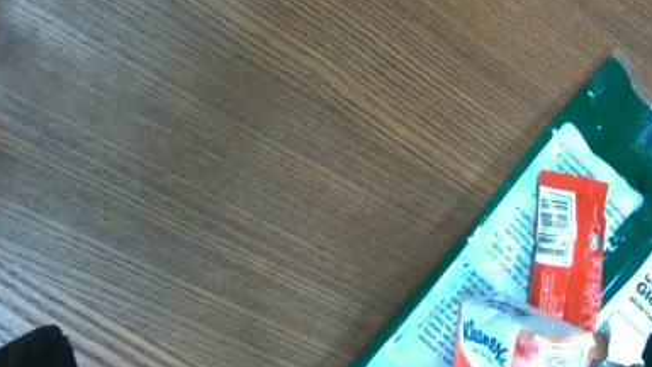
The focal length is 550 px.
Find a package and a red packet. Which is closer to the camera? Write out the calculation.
Package: at (522, 349), depth ≈ 18.9 cm
Red packet: at (571, 225), depth ≈ 23.0 cm
Compare the depths: 18.9 < 23.0
Answer: package
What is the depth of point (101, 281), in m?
0.215
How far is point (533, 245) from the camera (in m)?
0.235
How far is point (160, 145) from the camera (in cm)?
21.8
